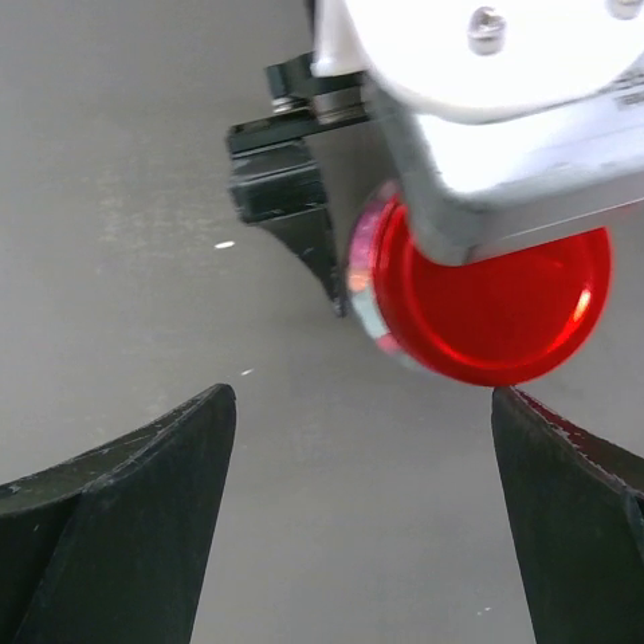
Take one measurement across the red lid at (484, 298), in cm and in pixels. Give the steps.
Physical size ≈ 6.4 cm
Endpoints: (373, 282), (600, 316)
Size in the image = √((600 - 373)² + (316 - 282)²) = 230 px
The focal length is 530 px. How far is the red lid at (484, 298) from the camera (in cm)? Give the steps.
Distance = focal length · physical size / size in the image = 530 · 6.4 / 230 = 14.7 cm
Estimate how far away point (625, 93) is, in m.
0.07
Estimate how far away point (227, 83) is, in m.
0.24
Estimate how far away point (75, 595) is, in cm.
6.9
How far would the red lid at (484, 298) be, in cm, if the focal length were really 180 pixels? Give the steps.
Distance = focal length · physical size / size in the image = 180 · 6.4 / 230 = 5.0 cm
